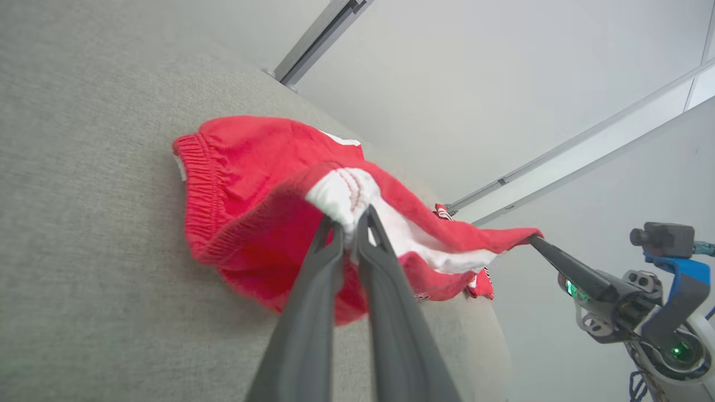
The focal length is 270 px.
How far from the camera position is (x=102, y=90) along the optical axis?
185mm

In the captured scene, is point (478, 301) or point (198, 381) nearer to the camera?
point (198, 381)

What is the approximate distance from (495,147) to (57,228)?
4.032 ft

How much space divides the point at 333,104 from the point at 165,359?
0.744 meters

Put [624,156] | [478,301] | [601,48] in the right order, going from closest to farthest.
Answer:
[478,301], [601,48], [624,156]

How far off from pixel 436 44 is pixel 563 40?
40.1cm

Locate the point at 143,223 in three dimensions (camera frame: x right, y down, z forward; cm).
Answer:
(-13.1, 1.9, 16.3)

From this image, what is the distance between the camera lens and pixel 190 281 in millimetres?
168

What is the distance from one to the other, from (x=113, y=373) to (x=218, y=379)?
5.3 cm

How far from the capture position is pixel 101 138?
0.552ft

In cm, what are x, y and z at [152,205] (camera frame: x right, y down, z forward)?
(-13.2, 0.9, 17.2)

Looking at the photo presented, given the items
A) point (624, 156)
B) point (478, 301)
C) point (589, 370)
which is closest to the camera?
point (478, 301)

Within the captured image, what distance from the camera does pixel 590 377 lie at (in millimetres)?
924

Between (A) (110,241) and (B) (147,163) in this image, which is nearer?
(A) (110,241)

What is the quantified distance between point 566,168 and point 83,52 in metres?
1.505

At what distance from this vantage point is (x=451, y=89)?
0.840 metres

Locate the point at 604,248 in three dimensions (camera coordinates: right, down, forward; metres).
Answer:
(0.981, 0.224, 1.055)

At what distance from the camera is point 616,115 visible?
1.094m

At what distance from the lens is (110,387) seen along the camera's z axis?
121mm

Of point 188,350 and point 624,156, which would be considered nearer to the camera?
point 188,350

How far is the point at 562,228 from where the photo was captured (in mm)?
1172

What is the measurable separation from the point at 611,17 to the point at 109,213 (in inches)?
45.00

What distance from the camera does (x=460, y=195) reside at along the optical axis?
1.365 meters
